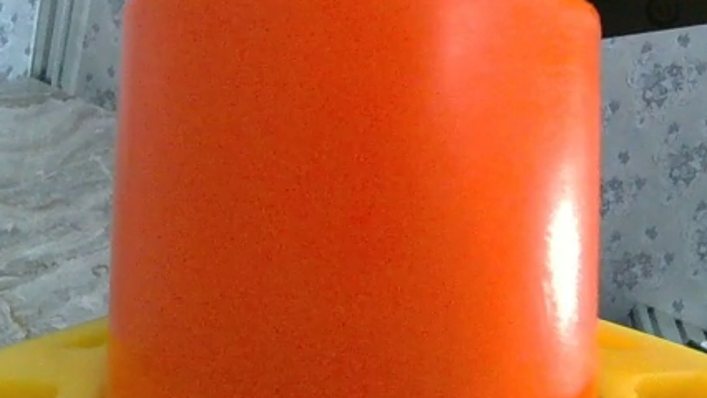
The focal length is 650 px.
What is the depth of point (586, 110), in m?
0.061
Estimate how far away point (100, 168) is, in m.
0.617
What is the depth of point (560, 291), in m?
0.057
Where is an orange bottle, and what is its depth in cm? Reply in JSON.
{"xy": [357, 242], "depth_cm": 5.2}
